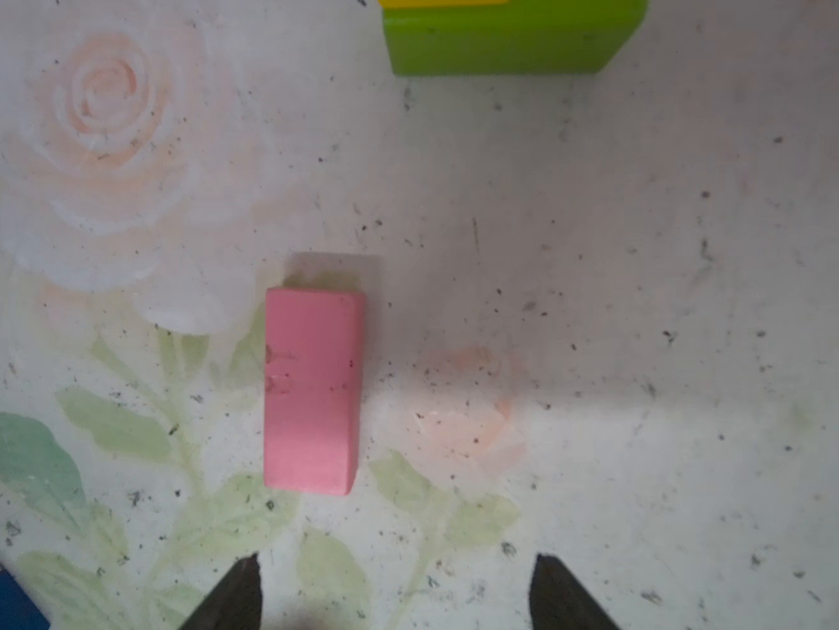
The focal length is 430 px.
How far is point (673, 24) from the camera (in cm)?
12.2
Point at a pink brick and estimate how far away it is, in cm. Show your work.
Location: (316, 322)
Endpoints: (306, 491), (316, 290)
Span in pixels = √((316 − 306)² + (491 − 290)²) = 201 px
Physical span ≈ 6.0 cm
Depth = focal length × physical span / span in pixels = 430 × 6.0 / 201 = 12.8 cm
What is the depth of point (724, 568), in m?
0.144
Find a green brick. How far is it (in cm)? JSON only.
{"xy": [577, 6], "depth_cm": 9.7}
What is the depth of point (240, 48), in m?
0.134
